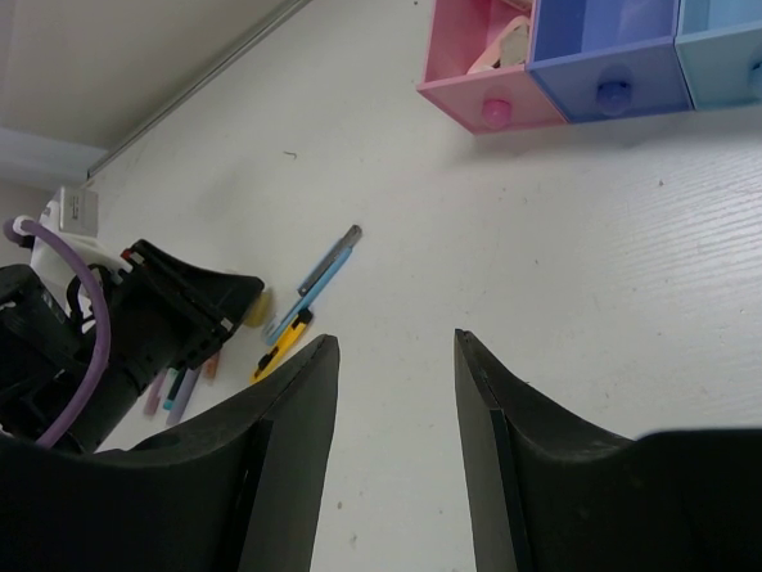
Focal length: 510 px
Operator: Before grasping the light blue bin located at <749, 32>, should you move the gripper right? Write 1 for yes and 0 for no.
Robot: 1
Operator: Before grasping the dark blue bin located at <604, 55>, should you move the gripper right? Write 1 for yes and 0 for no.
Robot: 1
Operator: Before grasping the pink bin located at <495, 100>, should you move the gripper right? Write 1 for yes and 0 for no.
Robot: 1
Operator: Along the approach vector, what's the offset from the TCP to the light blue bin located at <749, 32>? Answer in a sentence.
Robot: Only counting the approach direction, the light blue bin located at <749, 32> is forward of the fingertip plane by 0.142 meters.
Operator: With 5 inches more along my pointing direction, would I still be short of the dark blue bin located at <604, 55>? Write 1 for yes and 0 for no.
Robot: 1
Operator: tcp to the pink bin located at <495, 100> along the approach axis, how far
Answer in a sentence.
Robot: The approach depth from the fingertips to the pink bin located at <495, 100> is about 0.211 meters.
